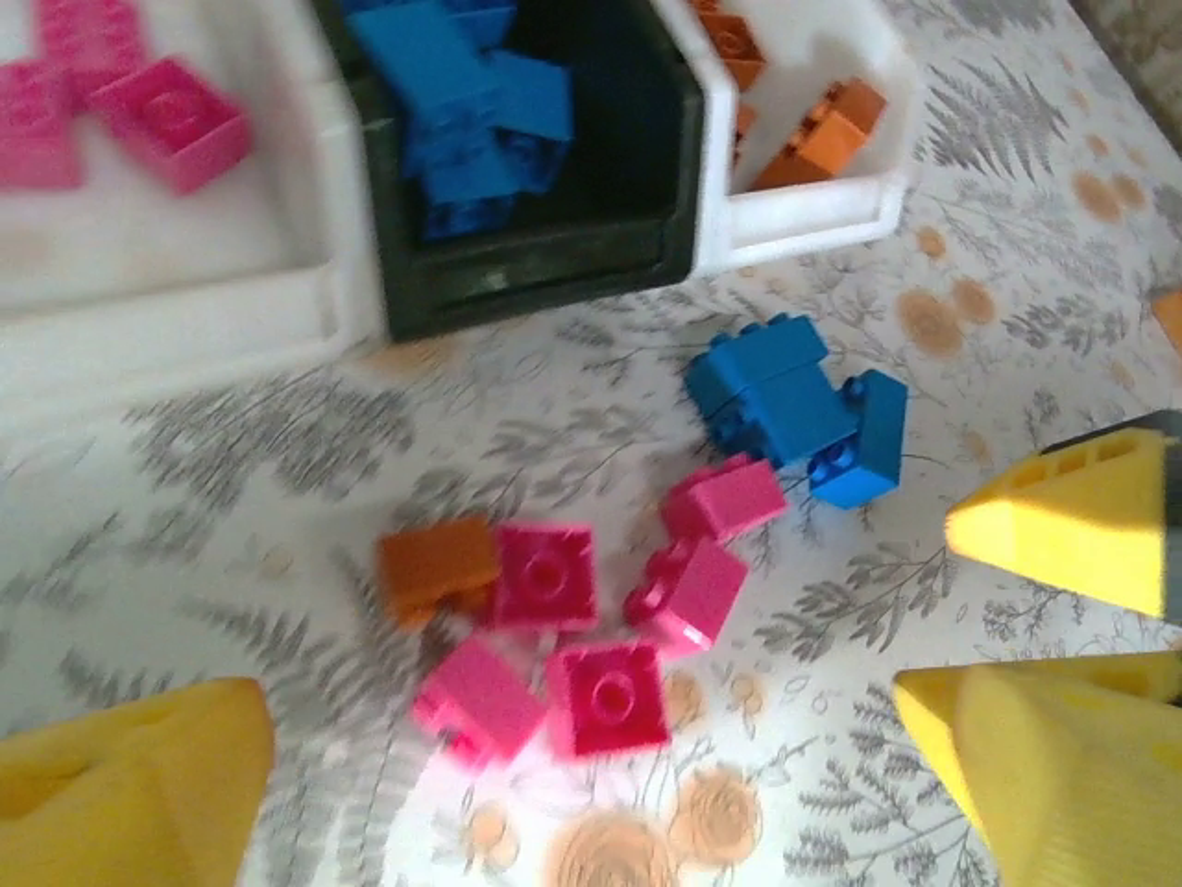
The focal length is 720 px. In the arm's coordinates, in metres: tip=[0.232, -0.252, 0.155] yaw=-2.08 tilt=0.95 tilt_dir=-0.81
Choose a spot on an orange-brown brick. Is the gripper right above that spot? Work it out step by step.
Orange-brown brick: pixel (433, 568)
Where the gripper would land: (443, 749)
Gap right in the image ≈ -0.009 m
Gap up in the image ≈ 0.045 m
Image right, in the arm's axes = (cos(yaw), sin(yaw)) = (cos(-2.08), sin(-2.08)) = (-0.487, -0.873)
Image up, in the arm's axes = (-sin(yaw), cos(yaw)) = (0.873, -0.487)
Move = gap right × image right + gap up × image up = -0.009 × (-0.487, -0.873) + 0.045 × (0.873, -0.487) = (0.044, -0.014) m
Goal = tip + move = (0.232, -0.252) + (0.044, -0.014) = (0.276, -0.266) m
Distance to move = √(0.044² + (-0.014)²) = 0.046 m
Lined up (within 0.02 m)? 0.046 ≥ 0.02, so no
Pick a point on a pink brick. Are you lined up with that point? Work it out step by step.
Pink brick: pixel (473, 701)
Where the gripper would land: (443, 749)
Gap right in the image ≈ 0.004 m
Gap up in the image ≈ 0.010 m
Image right, in the arm's axes = (cos(yaw), sin(yaw)) = (cos(-2.08), sin(-2.08)) = (-0.487, -0.873)
Image up, in the arm's axes = (-sin(yaw), cos(yaw)) = (0.873, -0.487)
Move = gap right × image right + gap up × image up = 0.004 × (-0.487, -0.873) + 0.010 × (0.873, -0.487) = (0.007, -0.008) m
Goal = tip + move = (0.232, -0.252) + (0.007, -0.008) = (0.239, -0.260) m
Distance to move = √(0.007² + (-0.008)²) = 0.011 m
Lined up (within 0.02 m)? 0.011 < 0.02, so yes
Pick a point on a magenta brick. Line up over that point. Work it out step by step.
Magenta brick: pixel (604, 684)
Where the gripper would land: (443, 749)
Gap right in the image ≈ 0.046 m
Gap up in the image ≈ 0.018 m
Image right, in the arm's axes = (cos(yaw), sin(yaw)) = (cos(-2.08), sin(-2.08)) = (-0.487, -0.873)
Image up, in the arm's axes = (-sin(yaw), cos(yaw)) = (0.873, -0.487)
Move = gap right × image right + gap up × image up = 0.046 × (-0.487, -0.873) + 0.018 × (0.873, -0.487) = (-0.007, -0.049) m
Goal = tip + move = (0.232, -0.252) + (-0.007, -0.049) = (0.225, -0.301) m
Distance to move = √((-0.007)² + (-0.049)²) = 0.049 m
Lined up to begin with (within 0.02 m)? 0.049 ≥ 0.02, so no
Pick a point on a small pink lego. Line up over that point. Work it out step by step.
Small pink lego: pixel (170, 119)
Where the gripper would land: (443, 749)
Gap right in the image ≈ -0.105 m
Gap up in the image ≈ 0.189 m
Image right, in the arm's axes = (cos(yaw), sin(yaw)) = (cos(-2.08), sin(-2.08)) = (-0.487, -0.873)
Image up, in the arm's axes = (-sin(yaw), cos(yaw)) = (0.873, -0.487)
Move = gap right × image right + gap up × image up = -0.105 × (-0.487, -0.873) + 0.189 × (0.873, -0.487) = (0.216, 0.000) m
Goal = tip + move = (0.232, -0.252) + (0.216, 0.000) = (0.448, -0.252) m
Distance to move = √(0.216² + 0.000²) = 0.216 m
Lined up to begin with (within 0.02 m)? 0.216 ≥ 0.02, so no
